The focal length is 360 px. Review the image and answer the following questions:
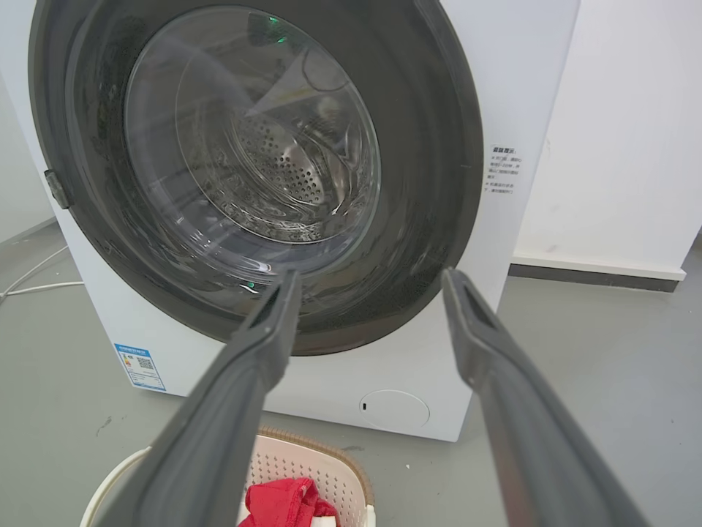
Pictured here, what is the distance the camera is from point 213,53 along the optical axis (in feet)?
1.23

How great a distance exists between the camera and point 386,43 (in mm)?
295

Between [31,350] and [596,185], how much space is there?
4.633ft

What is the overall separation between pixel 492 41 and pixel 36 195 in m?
1.58

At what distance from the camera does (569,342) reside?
828 millimetres

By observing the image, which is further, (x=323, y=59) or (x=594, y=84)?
(x=594, y=84)

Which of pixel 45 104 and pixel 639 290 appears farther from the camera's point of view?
pixel 639 290

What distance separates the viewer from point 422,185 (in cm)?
35.1

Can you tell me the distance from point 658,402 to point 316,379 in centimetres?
68.5

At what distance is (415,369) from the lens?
53.4cm

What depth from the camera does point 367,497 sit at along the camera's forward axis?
42.6cm

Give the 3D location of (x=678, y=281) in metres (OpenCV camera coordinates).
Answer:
(0.920, 0.051, 0.956)

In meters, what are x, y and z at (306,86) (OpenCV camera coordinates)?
(-0.046, -0.185, 0.375)

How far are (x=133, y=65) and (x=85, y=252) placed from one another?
11.56 inches

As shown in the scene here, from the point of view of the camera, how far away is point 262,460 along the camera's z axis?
1.709 feet

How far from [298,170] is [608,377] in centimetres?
76.6

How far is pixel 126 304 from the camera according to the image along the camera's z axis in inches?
22.71

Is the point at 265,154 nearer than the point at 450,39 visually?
No

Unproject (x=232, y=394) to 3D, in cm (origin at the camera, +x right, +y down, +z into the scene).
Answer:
(-2.6, 2.8, 7.8)

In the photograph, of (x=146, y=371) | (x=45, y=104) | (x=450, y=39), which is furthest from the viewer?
(x=146, y=371)

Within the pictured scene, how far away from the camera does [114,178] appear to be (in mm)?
443

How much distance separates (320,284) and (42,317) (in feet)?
2.94

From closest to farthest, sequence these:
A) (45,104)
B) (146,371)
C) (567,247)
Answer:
(45,104)
(146,371)
(567,247)
